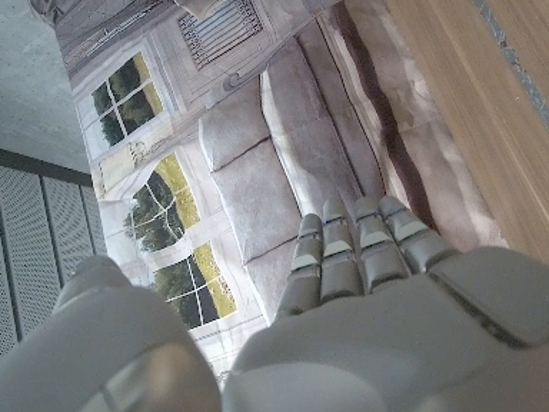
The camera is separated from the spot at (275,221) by 60.9 centimetres.
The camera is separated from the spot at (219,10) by 81.5 centimetres.
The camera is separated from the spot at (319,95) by 61.9 centimetres.
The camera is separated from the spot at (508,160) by 39.7 centimetres.
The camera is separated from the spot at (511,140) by 37.4 centimetres.
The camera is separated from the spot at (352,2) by 66.4 centimetres.
